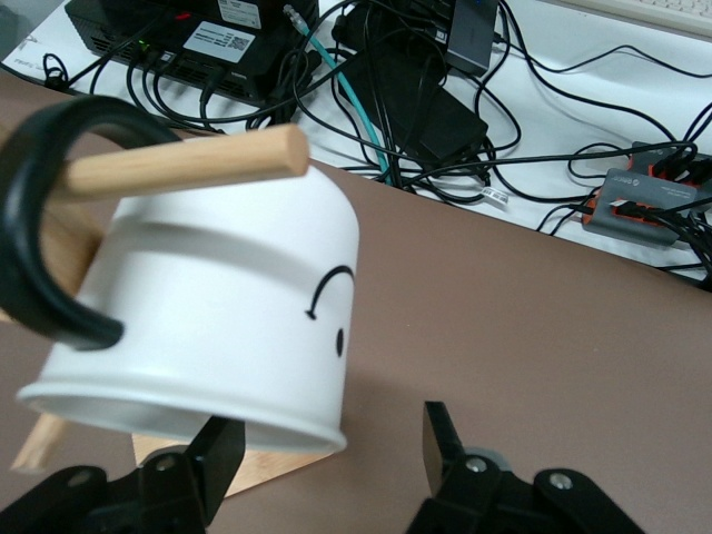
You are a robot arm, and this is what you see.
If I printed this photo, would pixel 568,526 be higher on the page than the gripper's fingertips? Nope
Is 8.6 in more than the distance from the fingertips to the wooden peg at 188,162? Yep
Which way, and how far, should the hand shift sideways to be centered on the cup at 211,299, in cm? 2.7 to the left
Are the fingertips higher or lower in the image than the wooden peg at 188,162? Lower
